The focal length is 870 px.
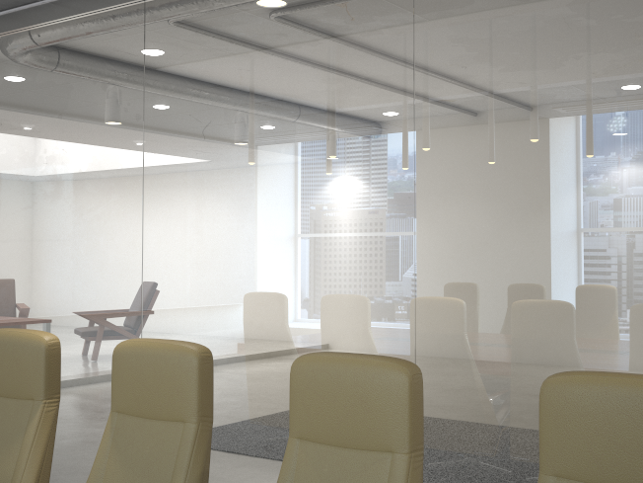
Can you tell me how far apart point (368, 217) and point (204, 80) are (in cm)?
147

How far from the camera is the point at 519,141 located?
411 centimetres

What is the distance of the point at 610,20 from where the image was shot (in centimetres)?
385

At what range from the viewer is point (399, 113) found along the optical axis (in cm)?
450

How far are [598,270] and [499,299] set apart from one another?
50 centimetres

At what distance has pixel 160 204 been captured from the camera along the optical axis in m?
5.52

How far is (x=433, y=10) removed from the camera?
439 cm

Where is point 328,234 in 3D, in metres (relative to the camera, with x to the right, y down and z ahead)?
(0.04, -0.04, 4.75)

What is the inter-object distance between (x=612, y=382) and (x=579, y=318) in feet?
6.25

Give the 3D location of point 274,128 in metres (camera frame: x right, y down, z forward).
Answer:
(-0.27, -0.64, 4.99)

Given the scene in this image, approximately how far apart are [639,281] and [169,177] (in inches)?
116

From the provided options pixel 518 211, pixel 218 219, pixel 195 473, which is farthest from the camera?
pixel 218 219

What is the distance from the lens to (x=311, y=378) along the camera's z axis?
2590mm

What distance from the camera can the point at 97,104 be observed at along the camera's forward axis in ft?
19.3

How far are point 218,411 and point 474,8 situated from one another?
2.71m

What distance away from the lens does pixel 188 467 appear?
2.84m

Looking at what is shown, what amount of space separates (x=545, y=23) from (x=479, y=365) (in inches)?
65.0

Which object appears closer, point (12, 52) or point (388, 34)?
point (388, 34)

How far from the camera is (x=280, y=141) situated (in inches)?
195

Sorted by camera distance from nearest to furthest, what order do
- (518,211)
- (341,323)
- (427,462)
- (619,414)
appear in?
1. (619,414)
2. (518,211)
3. (427,462)
4. (341,323)

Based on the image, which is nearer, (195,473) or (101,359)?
(195,473)

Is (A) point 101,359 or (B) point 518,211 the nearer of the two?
(B) point 518,211

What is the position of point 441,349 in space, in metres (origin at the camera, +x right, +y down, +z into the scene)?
(0.60, 0.53, 4.34)
